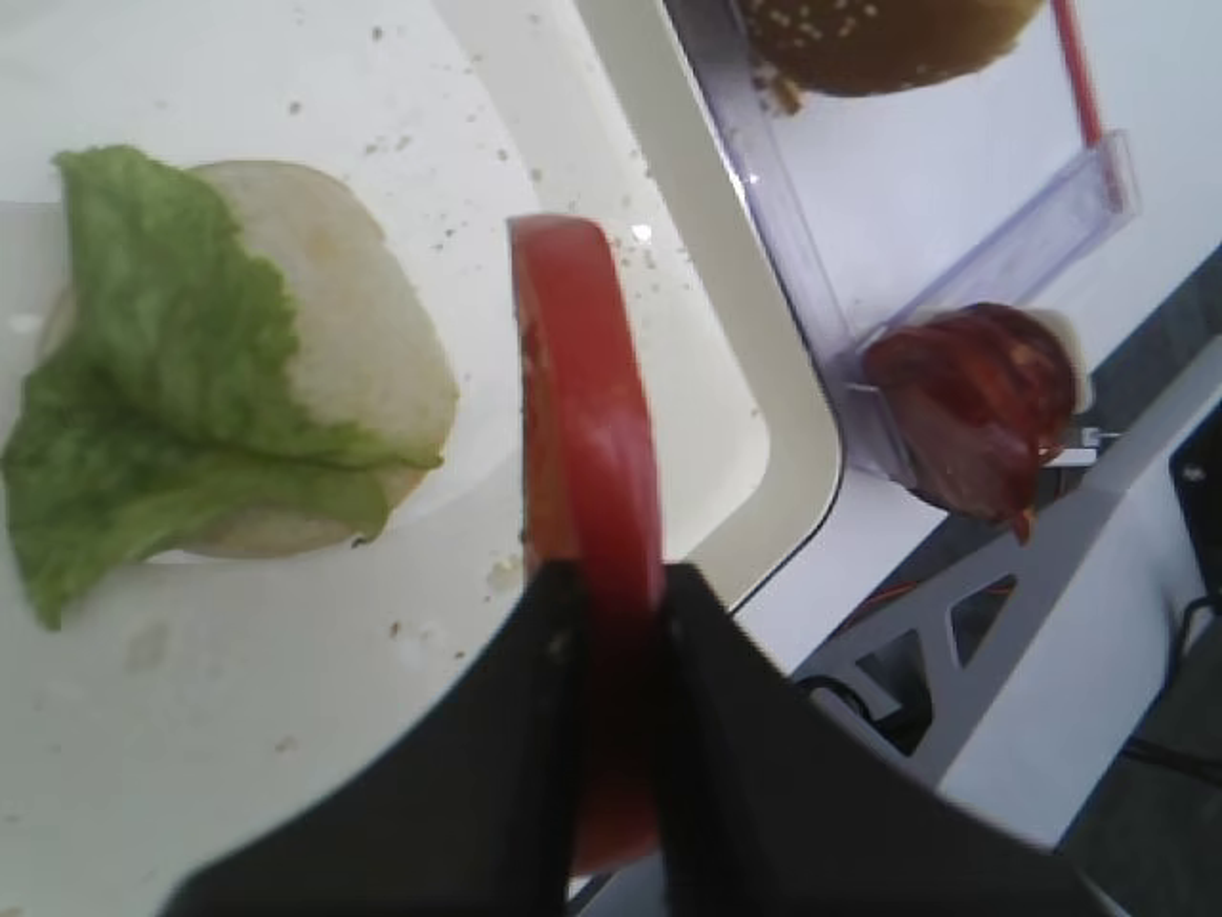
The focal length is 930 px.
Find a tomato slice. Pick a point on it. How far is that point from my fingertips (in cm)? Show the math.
Where the fingertips would meet: at (620, 630), depth ≈ 12.1 cm
Tomato slice: at (592, 469), depth ≈ 10.9 cm
Ahead = object depth - fingertip depth = 10.9 - 12.1 = -1.2 cm
Right of the fingertips ≈ -0.3 cm
Down from the fingertips ≈ -2.2 cm
Total distance = sqrt(ahead^2 + right^2 + down^2) = sqrt((-1.2)^2 + (-0.3)^2 + (-2.2)^2) = 2.5 cm
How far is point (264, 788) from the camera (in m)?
0.24
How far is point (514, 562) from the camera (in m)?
0.27
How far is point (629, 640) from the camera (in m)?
0.11
